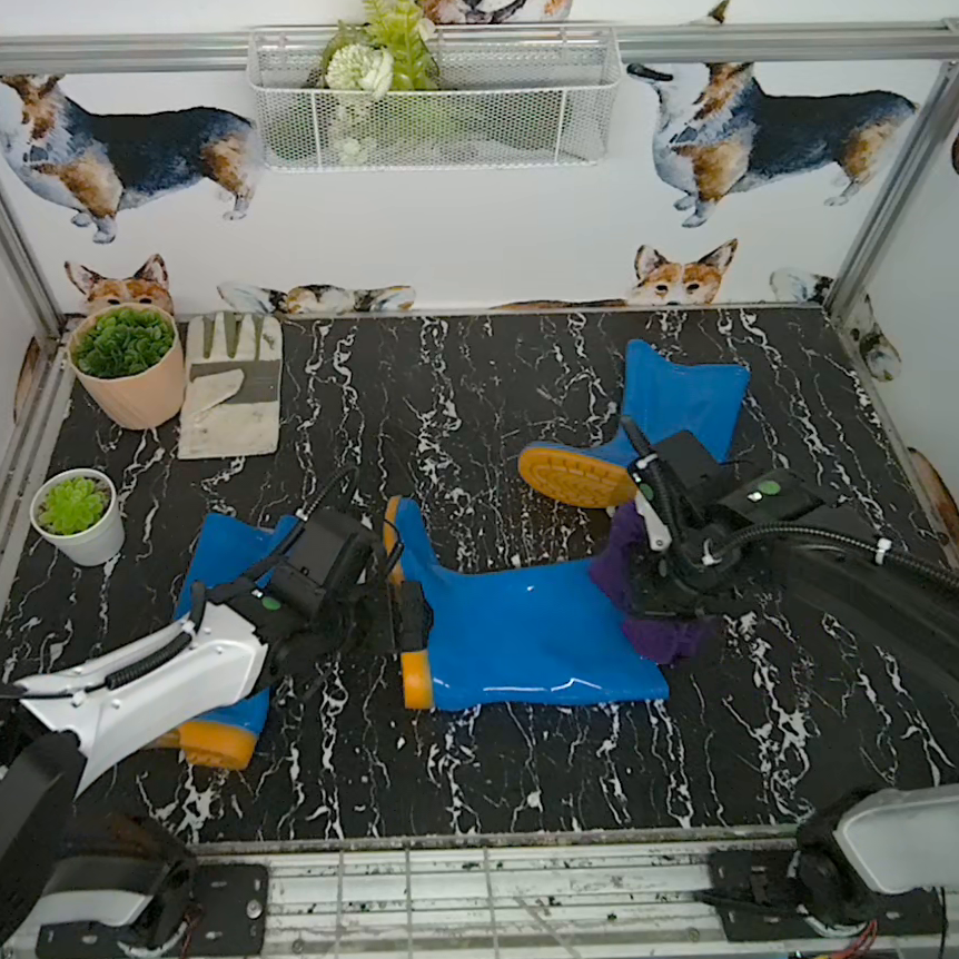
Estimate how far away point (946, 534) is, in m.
1.05
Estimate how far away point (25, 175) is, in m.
1.08
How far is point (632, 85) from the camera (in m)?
1.01
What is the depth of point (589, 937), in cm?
75.2
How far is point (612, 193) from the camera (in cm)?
112.3
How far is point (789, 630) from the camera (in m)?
0.93
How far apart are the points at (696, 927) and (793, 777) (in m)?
0.18
